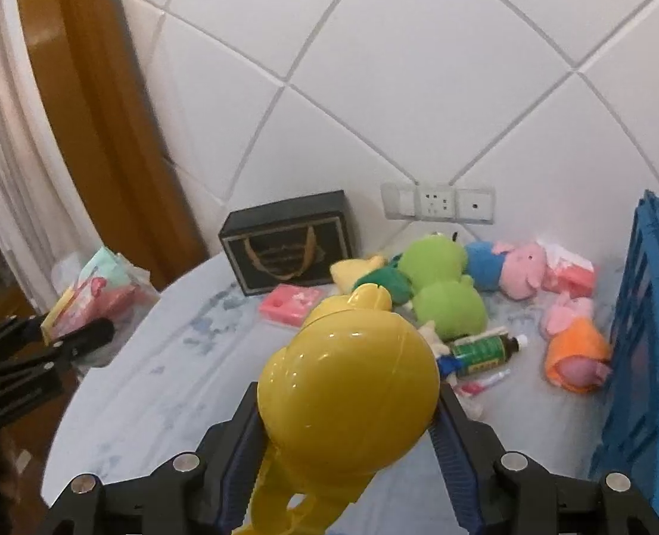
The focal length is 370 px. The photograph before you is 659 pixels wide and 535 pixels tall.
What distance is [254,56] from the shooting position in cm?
66.8

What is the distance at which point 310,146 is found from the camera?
772 mm

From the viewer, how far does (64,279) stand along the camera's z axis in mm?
1328

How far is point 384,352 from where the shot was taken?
0.090 meters

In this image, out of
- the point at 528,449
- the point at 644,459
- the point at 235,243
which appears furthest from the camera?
the point at 235,243

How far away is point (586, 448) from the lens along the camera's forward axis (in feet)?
1.239

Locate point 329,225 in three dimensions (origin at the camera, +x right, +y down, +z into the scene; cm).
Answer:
(0.0, -8.6, 74.9)

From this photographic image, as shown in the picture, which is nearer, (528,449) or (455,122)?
(528,449)

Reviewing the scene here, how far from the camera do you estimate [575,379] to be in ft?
1.462

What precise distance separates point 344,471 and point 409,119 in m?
0.673

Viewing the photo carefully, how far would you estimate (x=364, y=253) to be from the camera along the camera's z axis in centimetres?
89.2

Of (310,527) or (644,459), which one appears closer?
(310,527)

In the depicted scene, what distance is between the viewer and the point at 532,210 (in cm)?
63.9

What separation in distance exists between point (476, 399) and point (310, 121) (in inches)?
24.60

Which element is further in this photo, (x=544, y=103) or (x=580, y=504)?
(x=544, y=103)

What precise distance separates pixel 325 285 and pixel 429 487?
1.675 ft

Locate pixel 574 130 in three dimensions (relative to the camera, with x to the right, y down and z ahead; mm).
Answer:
(432, -258, 514)

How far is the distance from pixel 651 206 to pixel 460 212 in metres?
0.425

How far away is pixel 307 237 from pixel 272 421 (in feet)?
2.244

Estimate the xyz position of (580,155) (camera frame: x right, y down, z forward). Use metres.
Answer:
(0.455, -0.217, 0.531)

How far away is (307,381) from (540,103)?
0.655m

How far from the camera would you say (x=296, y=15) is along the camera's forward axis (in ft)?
1.954

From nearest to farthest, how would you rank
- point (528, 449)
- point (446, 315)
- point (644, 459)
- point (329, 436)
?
point (329, 436) → point (644, 459) → point (528, 449) → point (446, 315)
